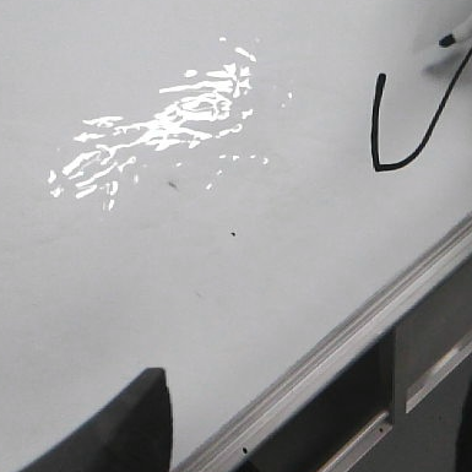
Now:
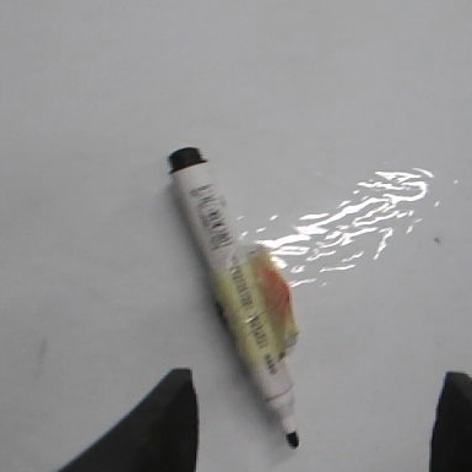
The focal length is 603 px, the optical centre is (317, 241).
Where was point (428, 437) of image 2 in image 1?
[210, 385]
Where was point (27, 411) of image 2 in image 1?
out of view
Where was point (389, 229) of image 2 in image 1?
[112, 184]
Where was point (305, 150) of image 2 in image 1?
out of view
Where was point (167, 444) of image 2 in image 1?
on the gripper
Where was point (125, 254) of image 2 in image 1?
out of view
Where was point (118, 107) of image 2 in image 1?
out of view
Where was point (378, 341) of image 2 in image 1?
[131, 307]
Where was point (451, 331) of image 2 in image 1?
[211, 276]
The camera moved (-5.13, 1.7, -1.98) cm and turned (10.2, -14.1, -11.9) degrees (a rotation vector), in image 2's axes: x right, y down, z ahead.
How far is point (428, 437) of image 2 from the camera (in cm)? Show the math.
Same point in image 1: (210, 385)
Lens distortion: small
Without the rotation = (210, 385) rotated by (-10.2, 14.1, 11.9) degrees = (317, 489)
Shift in x = 317 − 428 = -111 px
Pixels from centre = 317 − 317 = 0 px
Depth = (focal length × move right − pixels from centre × move ahead) / shift = (603 × (-5.13) − 0 × (-1.98)) / (-111) = (-3093.39 − 0) / (-111) = -3093.39 / (-111) = 27.9 cm
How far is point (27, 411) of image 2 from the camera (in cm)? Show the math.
Same point in image 1: out of view, so can't triangulate
Estimated depth ≈ 24.8 cm
